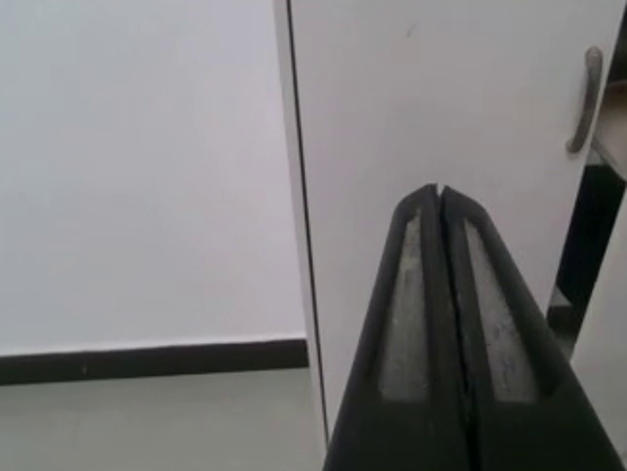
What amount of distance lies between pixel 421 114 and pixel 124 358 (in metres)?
0.88

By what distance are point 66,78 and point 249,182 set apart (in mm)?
284

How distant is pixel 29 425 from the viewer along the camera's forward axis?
3.946 ft

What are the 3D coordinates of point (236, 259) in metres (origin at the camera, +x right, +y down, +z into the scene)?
(-0.126, 0.041, 1.082)

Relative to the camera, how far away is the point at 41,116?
2.984 ft

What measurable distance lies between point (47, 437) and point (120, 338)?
8.36 inches

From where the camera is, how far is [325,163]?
0.57 meters

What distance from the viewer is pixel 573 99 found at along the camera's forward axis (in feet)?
1.78

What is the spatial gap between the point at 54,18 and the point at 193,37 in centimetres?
16.8

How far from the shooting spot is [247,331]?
1201 mm

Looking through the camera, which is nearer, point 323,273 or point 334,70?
point 334,70

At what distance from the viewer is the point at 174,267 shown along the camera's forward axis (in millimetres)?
1093

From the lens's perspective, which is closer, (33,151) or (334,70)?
(334,70)

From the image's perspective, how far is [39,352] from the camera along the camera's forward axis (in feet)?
4.01

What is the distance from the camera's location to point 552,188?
60.8 centimetres

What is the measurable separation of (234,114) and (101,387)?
644 mm

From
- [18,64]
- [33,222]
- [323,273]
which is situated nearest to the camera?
[323,273]

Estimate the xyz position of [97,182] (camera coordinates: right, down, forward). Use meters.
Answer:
(-0.318, -0.079, 0.979)

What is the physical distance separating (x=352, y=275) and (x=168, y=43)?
16.00 inches

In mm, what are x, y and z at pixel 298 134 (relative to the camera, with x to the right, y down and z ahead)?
(-12, -87, 545)

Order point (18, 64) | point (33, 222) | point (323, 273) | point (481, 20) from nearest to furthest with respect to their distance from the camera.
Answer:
point (481, 20) → point (323, 273) → point (18, 64) → point (33, 222)

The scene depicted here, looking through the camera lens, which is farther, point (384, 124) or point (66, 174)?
point (66, 174)

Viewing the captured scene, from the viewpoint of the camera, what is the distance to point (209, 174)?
97.0cm
